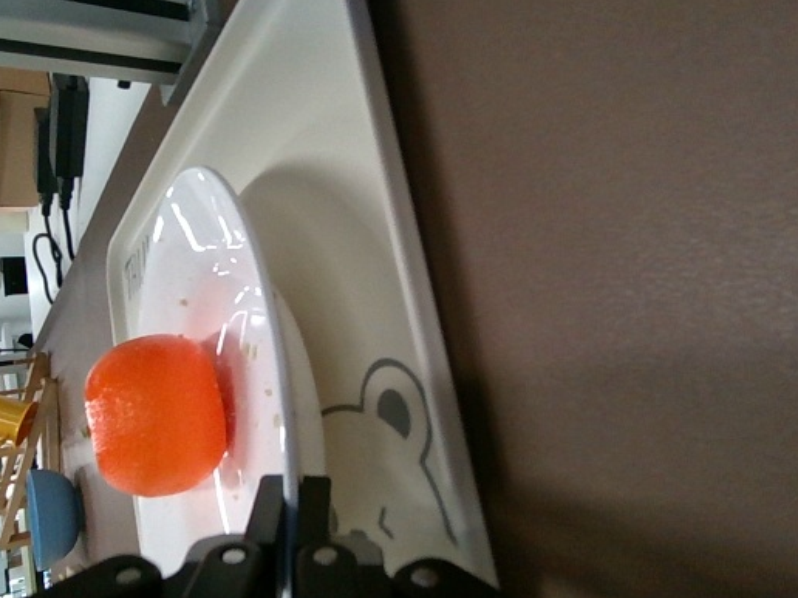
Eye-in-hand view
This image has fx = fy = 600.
If arms enter from the left and right edges of the photo and the nearer arm always does the grasp, should the right arm take the orange at <156, 421>?
(A) yes
(B) no
B
Would turning the camera left swing it toward or away from the plate at <198, 282>?
(A) away from
(B) toward
B
Gust hitting the plate at <198, 282> on its centre-facing side: would it move left or right in the photo?
(A) left
(B) right
A
Looking at this photo directly, which side of the picture is the orange at <156, 421> on, right or left?
(A) right
(B) left
B
